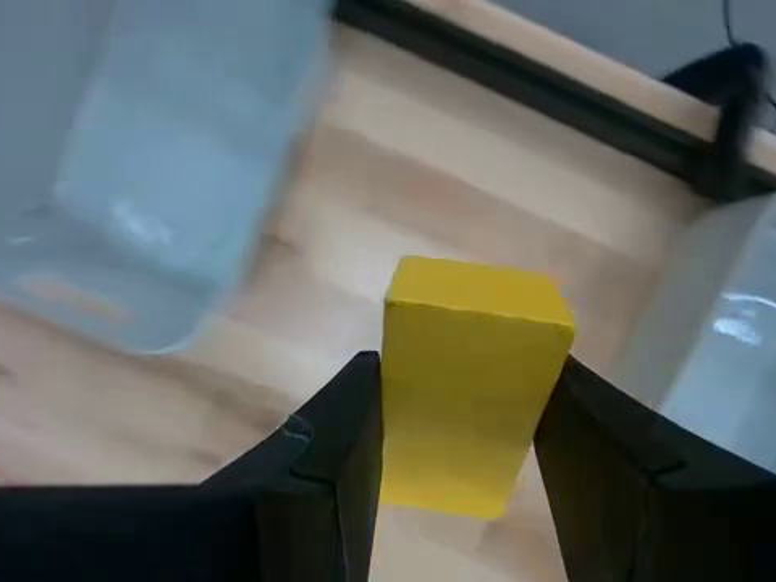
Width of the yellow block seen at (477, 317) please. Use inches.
1.1 inches.
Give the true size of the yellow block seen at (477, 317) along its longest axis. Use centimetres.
5.2 centimetres.
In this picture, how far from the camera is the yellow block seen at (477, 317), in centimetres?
8.5 centimetres.
